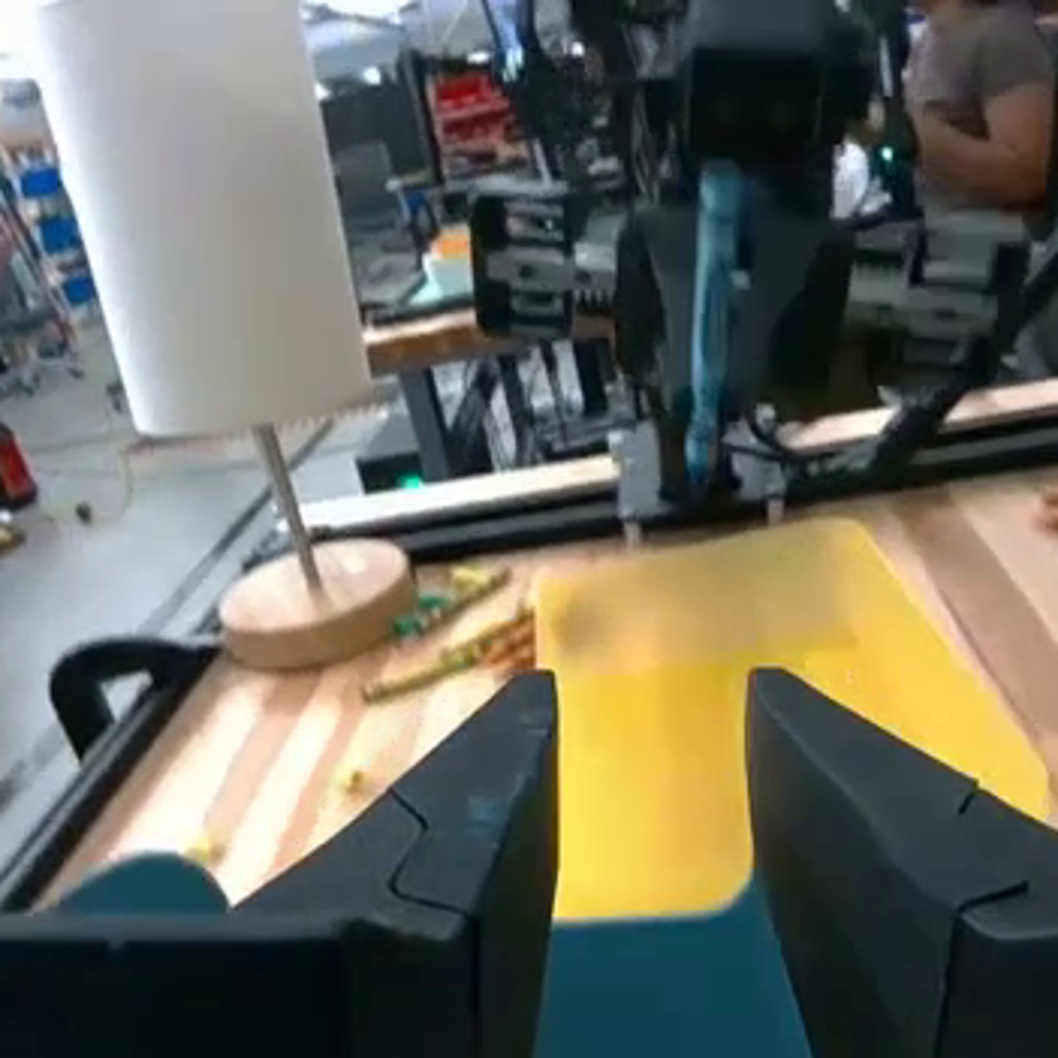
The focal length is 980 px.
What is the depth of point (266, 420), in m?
0.595
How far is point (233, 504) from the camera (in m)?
3.918
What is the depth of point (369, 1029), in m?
0.035
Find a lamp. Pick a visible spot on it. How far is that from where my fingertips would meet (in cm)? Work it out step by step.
Where the fingertips would meet: at (660, 720), depth ≈ 11.0 cm
Lamp: at (179, 79), depth ≈ 50.9 cm
Ahead = object depth - fingertip depth = 50.9 - 11.0 = 39.9 cm
Right of the fingertips ≈ -21.5 cm
Down from the fingertips ≈ -26.7 cm
Total distance = √(ahead² + right² + down²) = √(39.9² + (-21.5)² + (-26.7)²) = 52.6 cm
